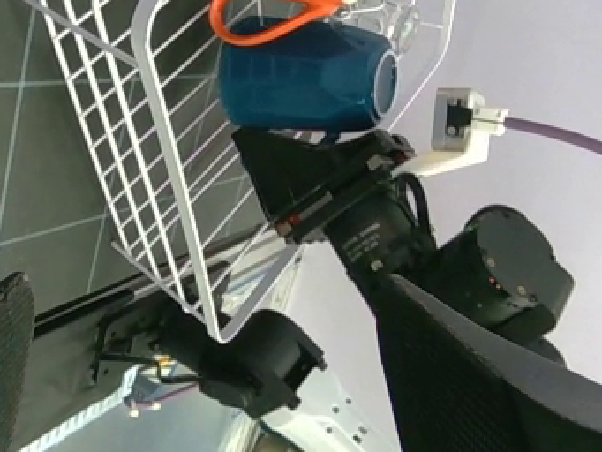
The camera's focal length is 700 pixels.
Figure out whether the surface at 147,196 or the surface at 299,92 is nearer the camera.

the surface at 299,92

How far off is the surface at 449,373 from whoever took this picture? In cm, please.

10.6 centimeters

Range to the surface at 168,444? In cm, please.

81.5 centimeters

